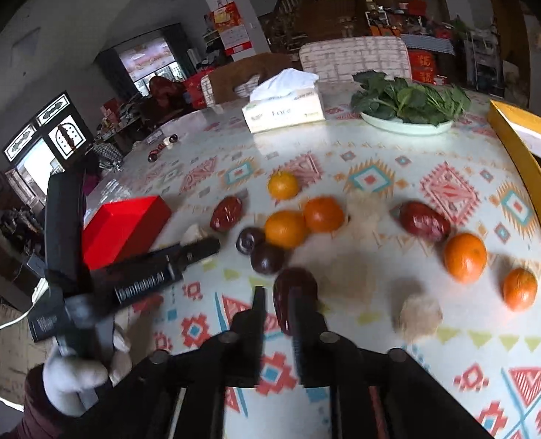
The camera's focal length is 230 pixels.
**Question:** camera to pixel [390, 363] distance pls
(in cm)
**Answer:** 5.9

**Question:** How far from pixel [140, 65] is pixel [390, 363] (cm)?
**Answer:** 678.9

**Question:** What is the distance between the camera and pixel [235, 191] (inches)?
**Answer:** 11.7

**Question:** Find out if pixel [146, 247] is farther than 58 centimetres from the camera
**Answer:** nope

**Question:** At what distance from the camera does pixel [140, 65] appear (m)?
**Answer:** 4.196

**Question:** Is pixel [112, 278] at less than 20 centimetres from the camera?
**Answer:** yep

